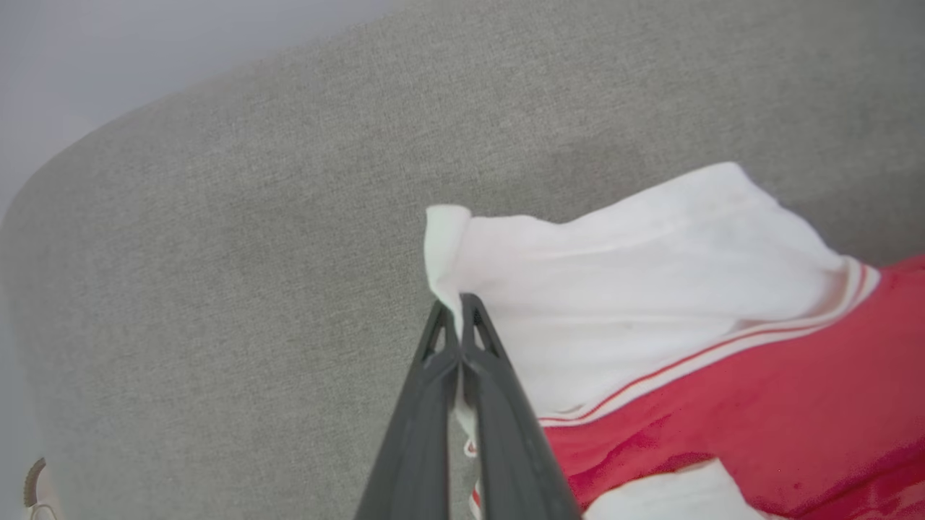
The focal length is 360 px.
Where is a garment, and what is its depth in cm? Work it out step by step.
Pixel: (679, 308)
Opposite edges: (674, 179), (675, 470)
Apparent size = √((675 − 674)² + (470 − 179)²) = 291 px
Physical size ≈ 14.4 cm
Distance from the camera = focal length × physical size ÷ apparent size = 360 × 14.4 ÷ 291 = 17.8 cm
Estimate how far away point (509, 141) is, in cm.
19.1
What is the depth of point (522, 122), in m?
0.191
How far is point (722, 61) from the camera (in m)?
0.183
